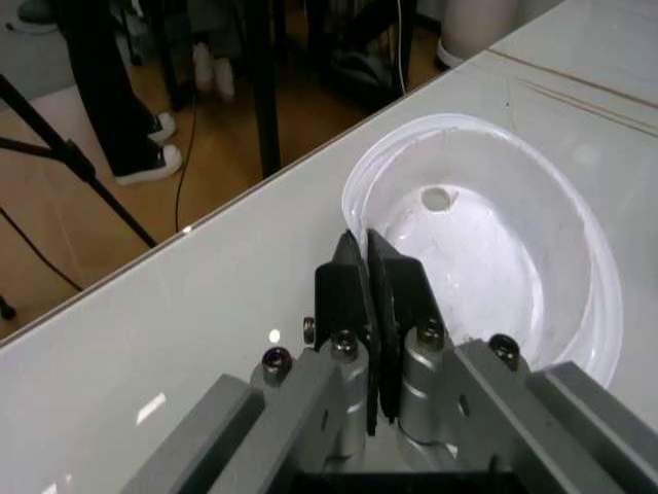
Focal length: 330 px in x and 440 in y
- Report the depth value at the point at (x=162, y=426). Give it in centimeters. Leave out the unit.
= 10.7
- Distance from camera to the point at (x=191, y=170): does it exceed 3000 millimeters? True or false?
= False
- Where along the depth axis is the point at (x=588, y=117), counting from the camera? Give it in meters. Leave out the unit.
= 0.213
